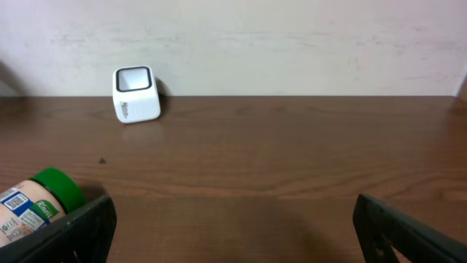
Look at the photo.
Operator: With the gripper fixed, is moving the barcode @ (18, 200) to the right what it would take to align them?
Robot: Yes.
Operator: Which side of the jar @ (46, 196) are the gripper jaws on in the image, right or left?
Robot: right
